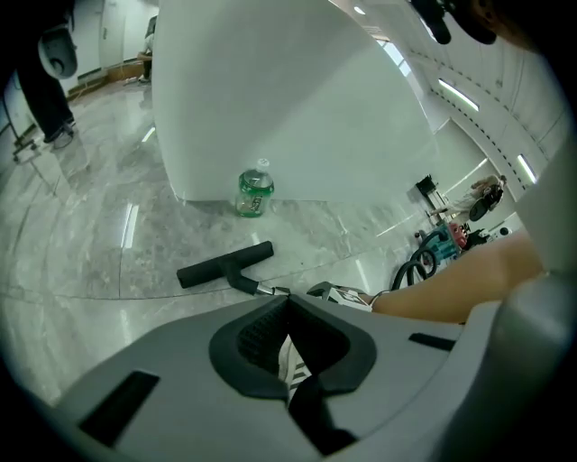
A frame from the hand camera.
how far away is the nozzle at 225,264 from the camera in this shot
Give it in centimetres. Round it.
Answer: 33
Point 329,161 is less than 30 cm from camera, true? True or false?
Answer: false
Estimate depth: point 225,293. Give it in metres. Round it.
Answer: 0.33
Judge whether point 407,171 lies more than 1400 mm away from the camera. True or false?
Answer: false
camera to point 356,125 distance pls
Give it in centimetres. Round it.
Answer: 33
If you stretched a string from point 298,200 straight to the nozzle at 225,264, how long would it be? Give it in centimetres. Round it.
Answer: 41
